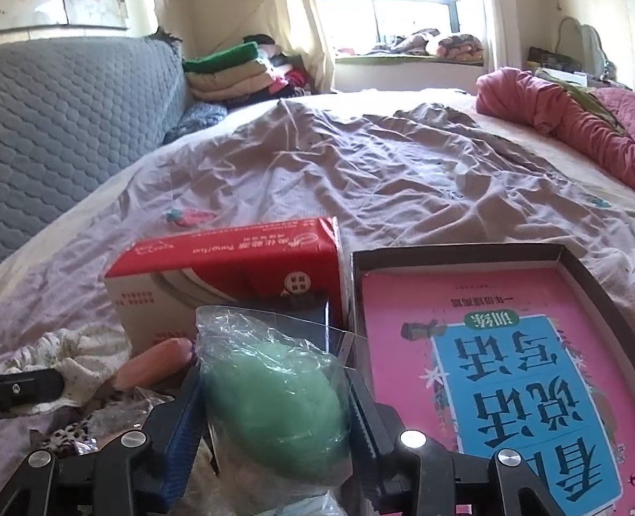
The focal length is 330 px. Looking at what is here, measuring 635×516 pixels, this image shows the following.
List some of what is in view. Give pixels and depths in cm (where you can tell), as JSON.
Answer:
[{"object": "bed", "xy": [391, 174], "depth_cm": 52.0}, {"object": "sunlit window", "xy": [396, 13]}, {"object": "grey quilted headboard", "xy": [4, 137]}]

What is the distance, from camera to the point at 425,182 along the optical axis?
481 mm

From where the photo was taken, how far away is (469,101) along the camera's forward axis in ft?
4.185

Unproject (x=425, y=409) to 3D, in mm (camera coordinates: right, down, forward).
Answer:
(68, 90, 180)

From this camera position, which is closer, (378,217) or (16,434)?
(16,434)

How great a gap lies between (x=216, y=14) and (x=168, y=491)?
9.891ft

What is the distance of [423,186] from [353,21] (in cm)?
333.0

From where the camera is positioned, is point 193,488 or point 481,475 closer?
point 481,475

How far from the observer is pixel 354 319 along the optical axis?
215mm

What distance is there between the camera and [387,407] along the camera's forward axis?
0.090 metres

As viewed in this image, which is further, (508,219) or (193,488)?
(508,219)

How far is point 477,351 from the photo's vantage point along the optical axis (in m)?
0.212

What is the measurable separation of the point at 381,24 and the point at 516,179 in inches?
130.97

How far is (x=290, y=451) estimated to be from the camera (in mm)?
87

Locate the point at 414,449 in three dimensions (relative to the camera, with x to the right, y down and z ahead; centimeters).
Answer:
(2.5, 4.6, 7.0)

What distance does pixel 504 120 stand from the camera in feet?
3.031

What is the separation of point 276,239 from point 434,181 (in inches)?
14.00

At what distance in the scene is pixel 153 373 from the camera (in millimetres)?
141
